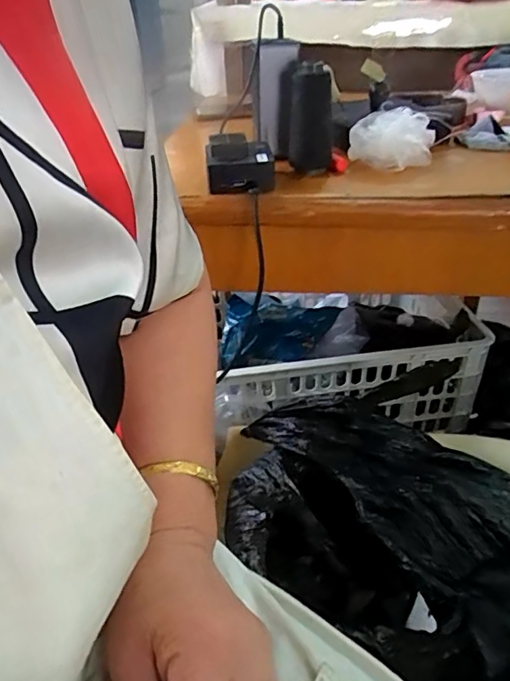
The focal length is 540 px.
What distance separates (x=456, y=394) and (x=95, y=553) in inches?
32.55

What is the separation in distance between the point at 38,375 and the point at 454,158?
2.079 feet

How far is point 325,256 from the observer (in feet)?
1.997

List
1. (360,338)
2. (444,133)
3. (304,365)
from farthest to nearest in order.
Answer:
(360,338), (304,365), (444,133)

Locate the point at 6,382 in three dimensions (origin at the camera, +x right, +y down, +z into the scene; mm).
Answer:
(-80, 14, 172)

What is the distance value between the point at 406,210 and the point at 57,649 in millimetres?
493

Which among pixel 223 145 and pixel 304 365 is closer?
pixel 223 145

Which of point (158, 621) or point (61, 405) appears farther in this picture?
point (158, 621)

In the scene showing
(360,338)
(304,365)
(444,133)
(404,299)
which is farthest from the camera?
(404,299)

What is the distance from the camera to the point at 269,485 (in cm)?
61.2

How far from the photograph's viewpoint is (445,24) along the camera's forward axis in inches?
40.69

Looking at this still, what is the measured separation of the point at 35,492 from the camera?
0.187 m

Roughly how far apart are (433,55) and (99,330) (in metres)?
1.027

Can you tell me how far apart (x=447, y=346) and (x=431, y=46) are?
58.9 centimetres

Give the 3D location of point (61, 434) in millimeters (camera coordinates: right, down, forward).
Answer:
(-68, 33, 189)

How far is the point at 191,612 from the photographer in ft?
0.807

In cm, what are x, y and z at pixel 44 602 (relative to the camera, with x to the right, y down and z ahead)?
(-7.8, 9.7, 19.9)

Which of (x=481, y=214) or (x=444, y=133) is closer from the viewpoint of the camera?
(x=481, y=214)

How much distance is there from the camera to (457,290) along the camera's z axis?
598 millimetres

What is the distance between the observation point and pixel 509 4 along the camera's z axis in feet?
3.356

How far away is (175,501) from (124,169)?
0.591 feet

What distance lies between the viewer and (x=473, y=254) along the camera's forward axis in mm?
570

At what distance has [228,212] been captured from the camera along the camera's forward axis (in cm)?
56.5
